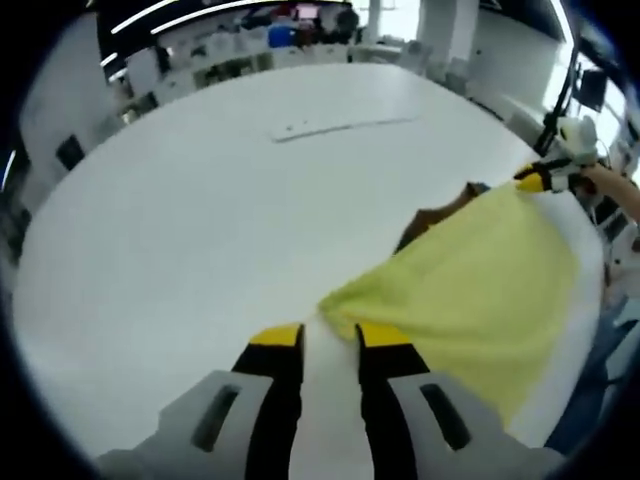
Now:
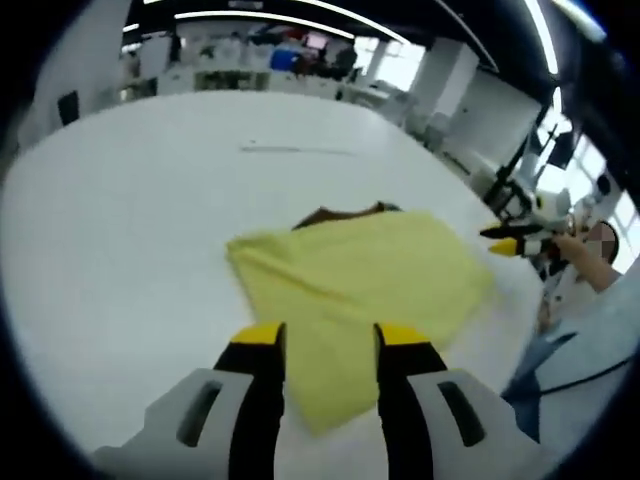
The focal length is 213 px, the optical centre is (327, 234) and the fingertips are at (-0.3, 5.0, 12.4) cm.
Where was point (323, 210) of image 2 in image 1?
[422, 211]
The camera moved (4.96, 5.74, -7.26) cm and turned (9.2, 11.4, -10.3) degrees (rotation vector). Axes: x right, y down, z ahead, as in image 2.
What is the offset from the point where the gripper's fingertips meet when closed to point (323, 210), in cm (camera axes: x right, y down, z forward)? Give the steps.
In image 1: (422, 211)
Lens distortion: small
Corrected for the turn = (422, 211) rotated by (-9.2, -11.4, 10.3) degrees = (374, 258)
Parallax in x = 374 − 323 = 51 px
Pixels from centre = 374 − 327 = 47 px
Depth = (focal length × move right − pixels from centre × move ahead) / parallax = (213 × 4.96 − 47 × (-7.26)) / 51 = (1056.48 − (-341.22)) / 51 = 1397.7 / 51 = 27.4 cm
Right of the camera = (x − centre x) × depth / focal length = (323 − 327) × 27.4 / 213 = -0.5 cm
Down from the camera = (y − centre y) × depth / focal length = (210 − 234) × 27.4 / 213 = -3.1 cm
From the fingertips = (right, down, depth) − fingertips = (-0.5, -3.1, 27.4) − (-0.3, 5.0, 12.4) = (-0.2, -8.1, 15.0) cm
If I closed now, would that point be between the fingertips? no
